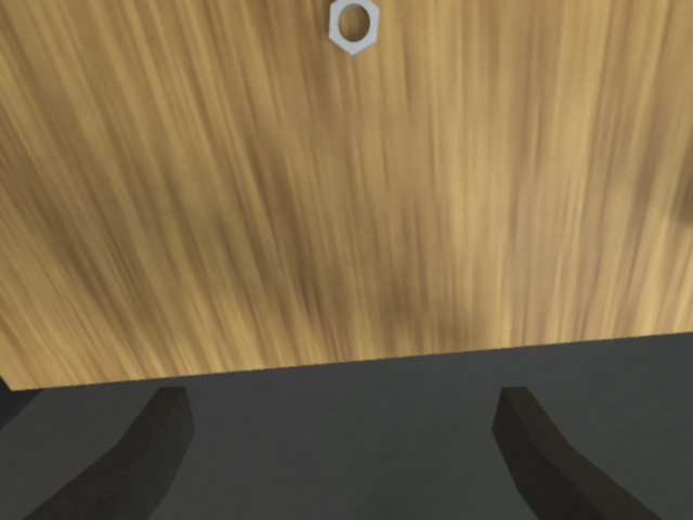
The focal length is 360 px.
<question>Are the gripper and the nut at (343, 8) aligned to within 2 inches?</question>
<answer>No.</answer>
<question>Point the gripper at point (521, 185): going by the camera picture, up or down?</question>
<answer>Up.</answer>
<question>Guess how far point (559, 114) is from the lens. No need to be exact.</question>
<answer>Approx. 4 inches.</answer>
<question>Compute the displacement from the fingertips to point (168, 135) in the end-effector frame. No need to be exact.</question>
<answer>2 inches to the left, 4 inches up and 1 inch forward.</answer>
